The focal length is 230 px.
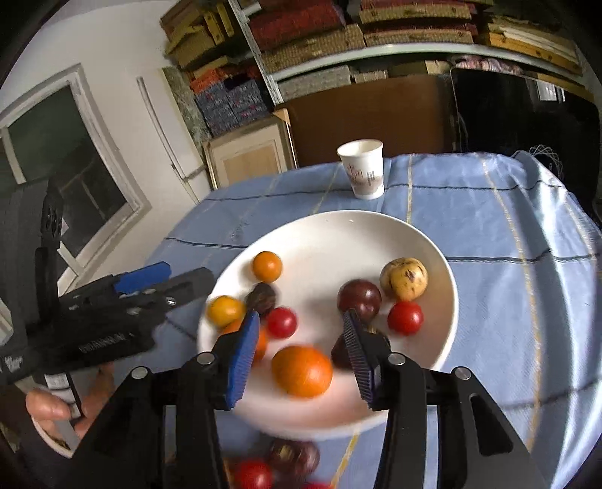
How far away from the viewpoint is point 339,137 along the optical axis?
1.075m

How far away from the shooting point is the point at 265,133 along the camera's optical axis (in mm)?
1153

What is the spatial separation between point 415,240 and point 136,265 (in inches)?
55.01

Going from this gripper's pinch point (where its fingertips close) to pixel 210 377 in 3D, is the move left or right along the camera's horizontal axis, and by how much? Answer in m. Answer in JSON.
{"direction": "left", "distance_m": 0.033}

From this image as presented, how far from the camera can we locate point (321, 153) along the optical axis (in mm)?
1168

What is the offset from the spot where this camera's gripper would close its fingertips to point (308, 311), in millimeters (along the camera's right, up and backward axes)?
(5, -20, -106)

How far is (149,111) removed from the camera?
3.232ft

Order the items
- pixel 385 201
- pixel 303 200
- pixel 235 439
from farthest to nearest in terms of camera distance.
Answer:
pixel 303 200
pixel 385 201
pixel 235 439

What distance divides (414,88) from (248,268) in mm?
1087

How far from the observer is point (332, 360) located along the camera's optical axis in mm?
175

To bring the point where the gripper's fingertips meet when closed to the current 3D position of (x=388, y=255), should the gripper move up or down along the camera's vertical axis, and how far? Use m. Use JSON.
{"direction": "up", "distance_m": 0.037}

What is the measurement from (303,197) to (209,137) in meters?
1.413

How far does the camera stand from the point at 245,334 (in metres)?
0.099

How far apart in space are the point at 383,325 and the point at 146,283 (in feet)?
0.724

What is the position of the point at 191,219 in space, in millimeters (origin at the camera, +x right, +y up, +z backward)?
(-287, 96, -543)

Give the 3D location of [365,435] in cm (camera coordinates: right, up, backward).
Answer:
(4.8, -13.8, -13.5)

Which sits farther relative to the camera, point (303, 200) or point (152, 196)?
point (152, 196)

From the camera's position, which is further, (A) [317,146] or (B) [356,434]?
(A) [317,146]

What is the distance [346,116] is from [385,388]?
1.199 meters

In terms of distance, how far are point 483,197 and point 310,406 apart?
14.41 inches

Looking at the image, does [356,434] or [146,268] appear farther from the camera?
[146,268]

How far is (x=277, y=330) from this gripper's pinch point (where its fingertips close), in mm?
81

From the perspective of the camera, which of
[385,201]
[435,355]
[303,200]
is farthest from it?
[303,200]

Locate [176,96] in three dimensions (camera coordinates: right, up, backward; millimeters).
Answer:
(-851, 1081, -1105)

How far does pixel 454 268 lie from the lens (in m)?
0.213

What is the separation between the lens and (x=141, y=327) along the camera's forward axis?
0.278ft

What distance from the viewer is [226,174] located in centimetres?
138.6
